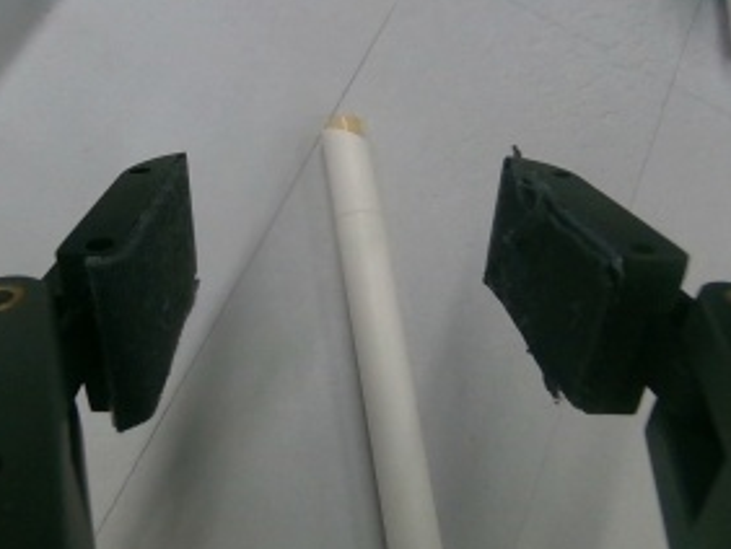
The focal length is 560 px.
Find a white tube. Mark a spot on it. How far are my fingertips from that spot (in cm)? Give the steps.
Where the fingertips would meet: pixel (330, 226), depth ≈ 10.8 cm
White tube: pixel (403, 480), depth ≈ 13.3 cm
Ahead = object depth - fingertip depth = 13.3 - 10.8 = 2.5 cm
Right of the fingertips ≈ 1.8 cm
Down from the fingertips ≈ 5.9 cm
Distance = √(ahead² + right² + down²) = √(2.5² + 1.8² + 5.9²) = 6.7 cm
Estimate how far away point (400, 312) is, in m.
0.14
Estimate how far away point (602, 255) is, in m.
0.08
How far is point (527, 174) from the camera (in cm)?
10.2
